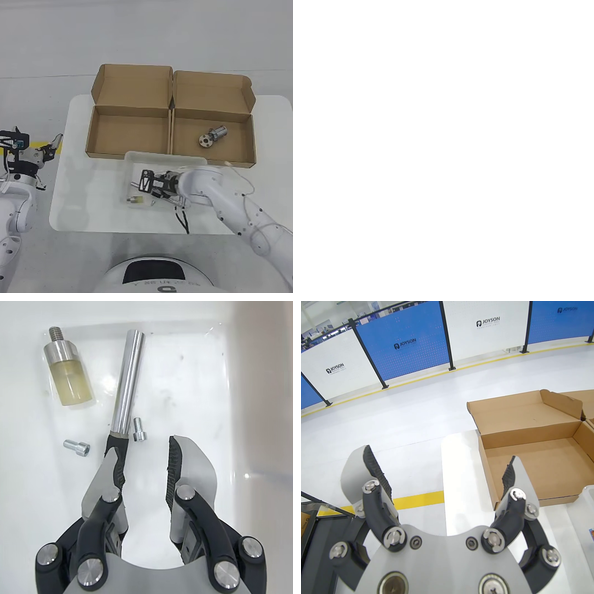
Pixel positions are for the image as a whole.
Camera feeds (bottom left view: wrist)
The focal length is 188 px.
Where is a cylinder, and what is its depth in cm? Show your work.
Position in the image: (66, 370)
Edge pixels: (53, 326), (78, 404)
Size in the image = sqrt((78 - 53)^2 + (404 - 326)^2) = 82 px
True size ≈ 6.5 cm
Depth = focal length * true size / size in the image = 188 * 6.5 / 82 = 14.9 cm
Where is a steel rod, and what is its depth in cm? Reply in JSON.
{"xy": [128, 382], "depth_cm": 16.6}
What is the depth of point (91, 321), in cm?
15.4
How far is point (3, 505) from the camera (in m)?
0.172
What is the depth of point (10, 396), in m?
0.155
